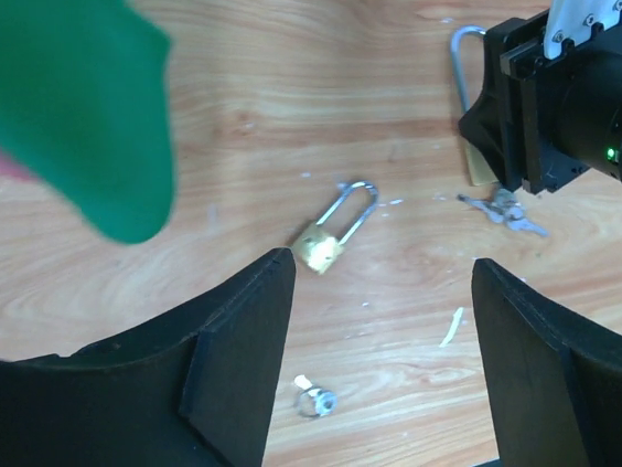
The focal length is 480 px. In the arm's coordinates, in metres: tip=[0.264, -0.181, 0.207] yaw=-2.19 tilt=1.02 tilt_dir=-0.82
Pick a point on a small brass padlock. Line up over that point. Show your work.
Small brass padlock: pixel (324, 241)
Spot straight below the gripper: (295, 262)
Gap right in the image ≈ 0.017 m
Gap up in the image ≈ 0.014 m
Image right, in the arm's axes = (cos(yaw), sin(yaw)) = (cos(-2.19), sin(-2.19)) = (-0.580, -0.814)
Image up, in the arm's axes = (-sin(yaw), cos(yaw)) = (0.814, -0.580)
Move = gap right × image right + gap up × image up = 0.017 × (-0.580, -0.814) + 0.014 × (0.814, -0.580) = (0.002, -0.022) m
New position = tip + move = (0.264, -0.181) + (0.002, -0.022) = (0.266, -0.203) m
Length of the move = √(0.002² + (-0.022)²) = 0.022 m
Lined up already (within 0.02 m)? 0.022 ≥ 0.02, so no
